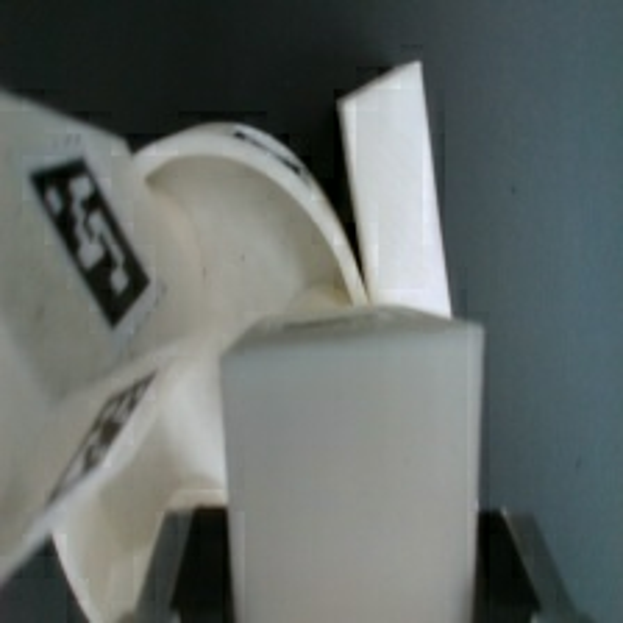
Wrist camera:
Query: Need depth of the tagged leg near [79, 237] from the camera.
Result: 8.0 cm.
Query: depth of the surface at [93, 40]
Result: 13.9 cm.
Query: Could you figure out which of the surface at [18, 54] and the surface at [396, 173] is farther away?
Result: The surface at [18, 54].
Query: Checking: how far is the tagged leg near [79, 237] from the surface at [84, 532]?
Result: 8.6 cm.
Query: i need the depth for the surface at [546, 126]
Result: 14.5 cm.
